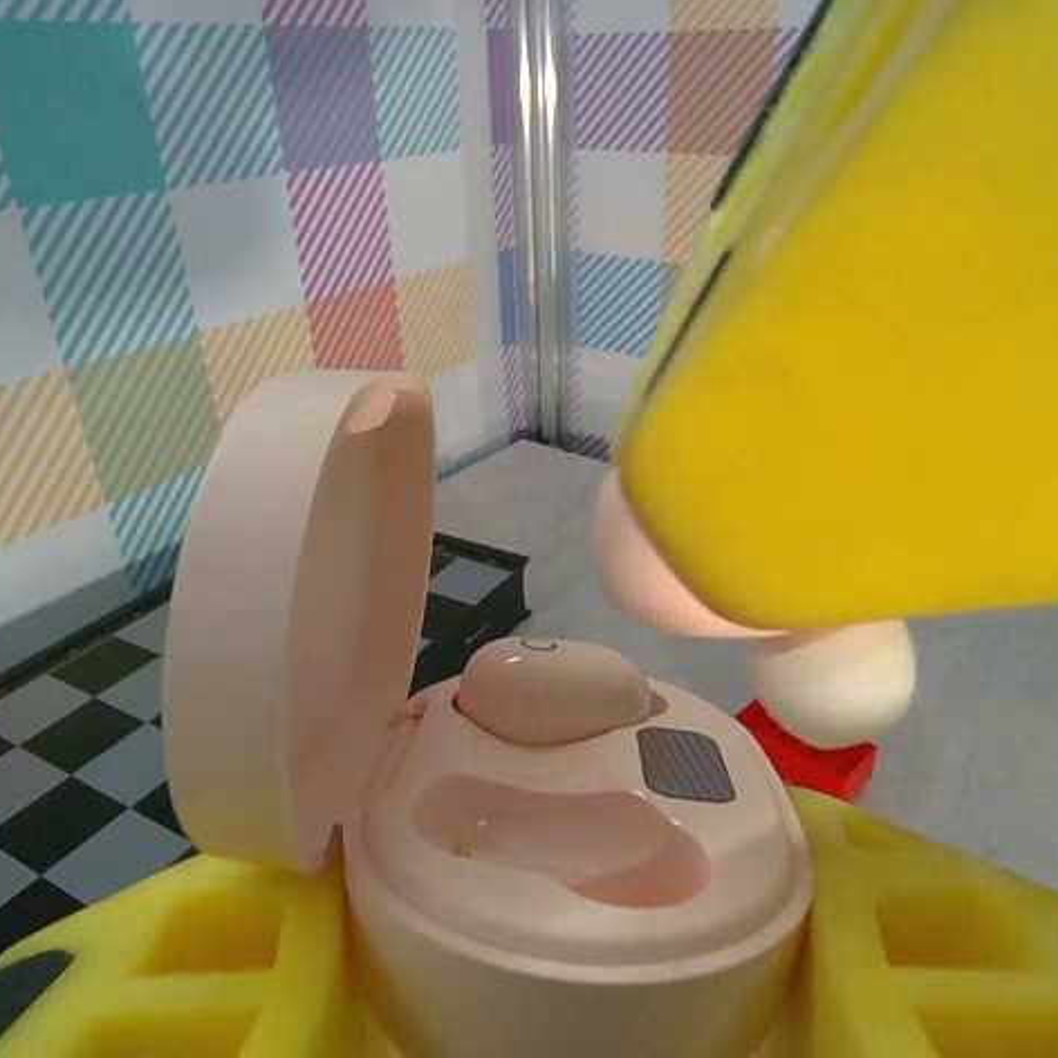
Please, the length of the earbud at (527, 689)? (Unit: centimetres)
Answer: Roughly 1.9 cm at its longest.
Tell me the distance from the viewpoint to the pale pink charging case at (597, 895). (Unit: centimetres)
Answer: Around 6.4 cm.
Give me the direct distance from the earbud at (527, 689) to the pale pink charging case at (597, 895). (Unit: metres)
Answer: Estimated: 0.025 m.
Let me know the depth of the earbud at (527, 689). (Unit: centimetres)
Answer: Looks like 8.6 cm.
